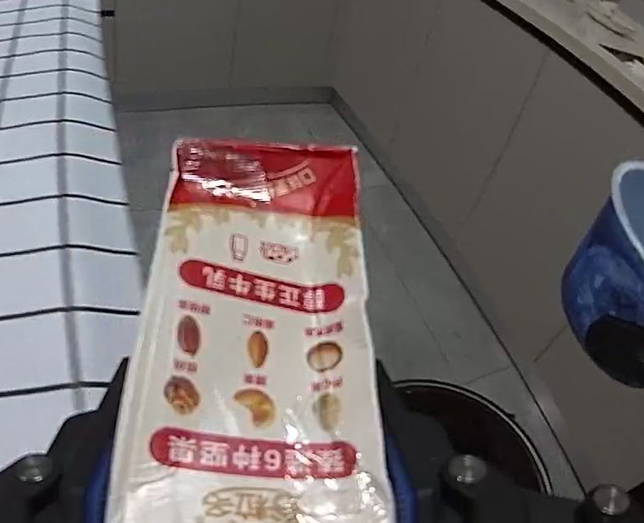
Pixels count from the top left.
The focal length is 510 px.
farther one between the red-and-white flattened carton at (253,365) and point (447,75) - point (447,75)
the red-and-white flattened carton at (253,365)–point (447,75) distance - 143.0 centimeters
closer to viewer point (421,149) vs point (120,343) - point (120,343)
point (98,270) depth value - 22.4 centimeters
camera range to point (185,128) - 172.9 centimeters
